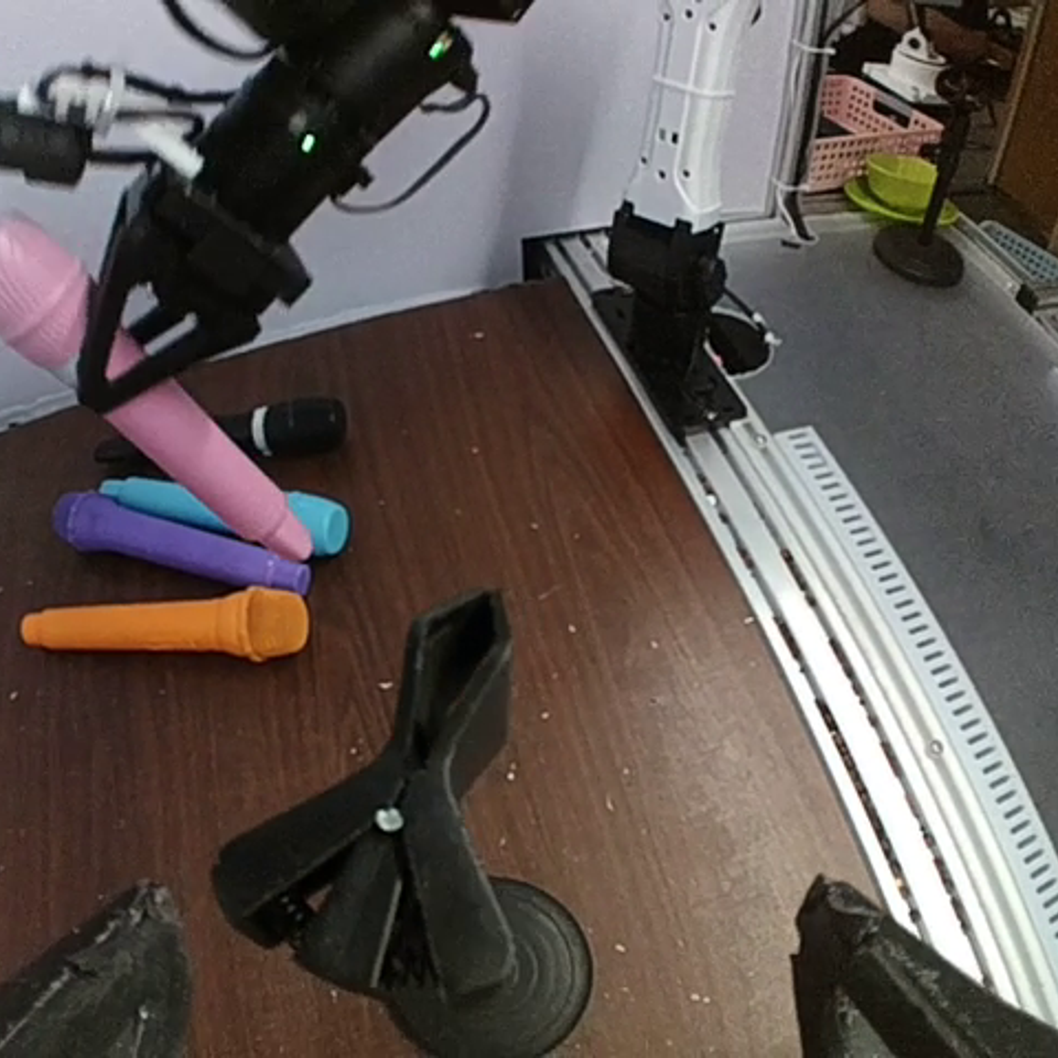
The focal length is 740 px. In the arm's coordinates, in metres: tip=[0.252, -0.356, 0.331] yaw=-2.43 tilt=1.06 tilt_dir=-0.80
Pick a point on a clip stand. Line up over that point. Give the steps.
Clip stand: pixel (477, 959)
Where the gripper would land: (499, 944)
Gap right in the image: about -0.003 m
Gap up in the image: about -0.002 m
Image right, in the arm's axes = (cos(yaw), sin(yaw)) = (cos(-2.43), sin(-2.43)) = (-0.757, -0.653)
Image up, in the arm's axes = (-sin(yaw), cos(yaw)) = (0.653, -0.757)
Move = gap right * image right + gap up * image up = -0.003 * (-0.757, -0.653) + (-0.002) * (0.653, -0.757) = (0.001, 0.003) m
New position = tip + move = (0.252, -0.356) + (0.001, 0.003) = (0.253, -0.353) m
Length of the move = sqrt(0.001^2 + 0.003^2) = 0.003 m
Lined up before moving (within 0.02 m)? 0.003 < 0.02, so yes
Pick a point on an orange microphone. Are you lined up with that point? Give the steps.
Orange microphone: pixel (256, 622)
Where the gripper would land: (499, 944)
Gap right in the image: about -0.182 m
Gap up in the image: about 0.223 m
Image right, in the arm's axes = (cos(yaw), sin(yaw)) = (cos(-2.43), sin(-2.43)) = (-0.757, -0.653)
Image up, in the arm's axes = (-sin(yaw), cos(yaw)) = (0.653, -0.757)
Move = gap right * image right + gap up * image up = -0.182 * (-0.757, -0.653) + 0.223 * (0.653, -0.757) = (0.283, -0.050) m
New position = tip + move = (0.252, -0.356) + (0.283, -0.050) = (0.535, -0.406) m
Length of the move = sqrt(0.283^2 + (-0.050)^2) = 0.287 m
Lined up (within 0.02 m)? 0.287 >= 0.02, so no
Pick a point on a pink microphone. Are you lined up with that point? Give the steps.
Pink microphone: pixel (20, 281)
Where the gripper would land: (499, 944)
Gap right in the image: about -0.182 m
Gap up in the image: about 0.207 m
Image right, in the arm's axes = (cos(yaw), sin(yaw)) = (cos(-2.43), sin(-2.43)) = (-0.757, -0.653)
Image up, in the arm's axes = (-sin(yaw), cos(yaw)) = (0.653, -0.757)
Move = gap right * image right + gap up * image up = -0.182 * (-0.757, -0.653) + 0.207 * (0.653, -0.757) = (0.273, -0.038) m
New position = tip + move = (0.252, -0.356) + (0.273, -0.038) = (0.525, -0.394) m
Length of the move = sqrt(0.273^2 + (-0.038)^2) = 0.276 m
Lined up (within 0.02 m)? 0.276 >= 0.02, so no
